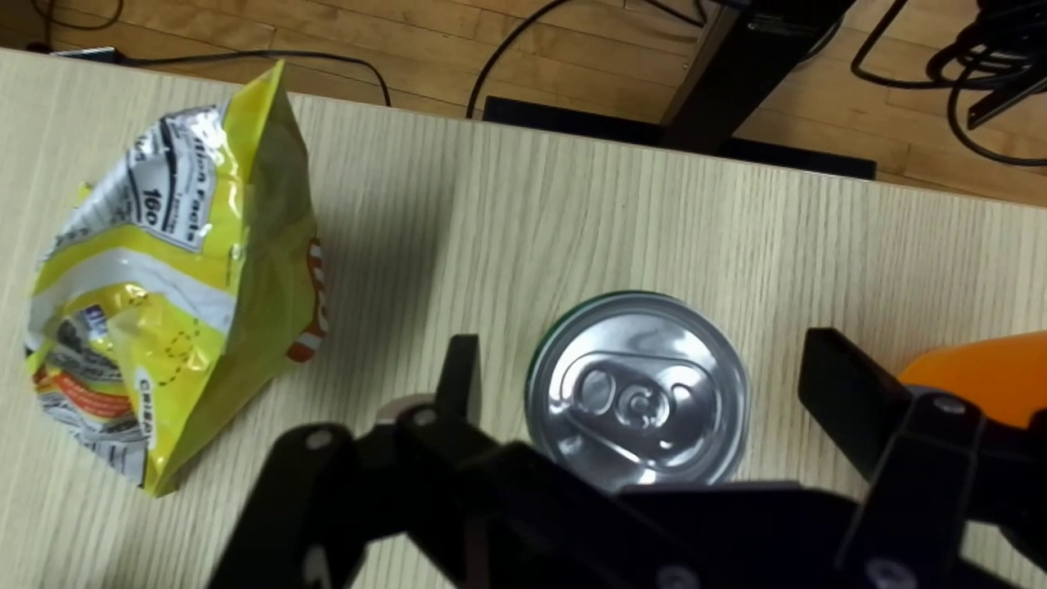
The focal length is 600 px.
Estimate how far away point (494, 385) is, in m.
0.250
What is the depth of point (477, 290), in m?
0.254
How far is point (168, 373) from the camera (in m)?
0.175
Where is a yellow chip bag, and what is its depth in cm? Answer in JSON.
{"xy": [180, 285], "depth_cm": 17.6}
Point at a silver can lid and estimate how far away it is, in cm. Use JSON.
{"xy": [637, 393], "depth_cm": 14.4}
